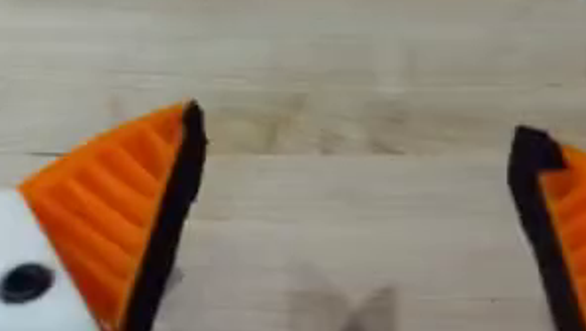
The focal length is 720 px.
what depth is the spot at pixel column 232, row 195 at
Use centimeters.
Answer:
47.5 centimeters
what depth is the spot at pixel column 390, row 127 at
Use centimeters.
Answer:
48.0 centimeters
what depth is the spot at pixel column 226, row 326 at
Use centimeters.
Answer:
44.3 centimeters
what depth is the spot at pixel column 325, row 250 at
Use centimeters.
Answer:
45.3 centimeters
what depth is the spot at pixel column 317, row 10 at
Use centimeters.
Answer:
52.5 centimeters
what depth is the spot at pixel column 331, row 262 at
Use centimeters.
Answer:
44.9 centimeters
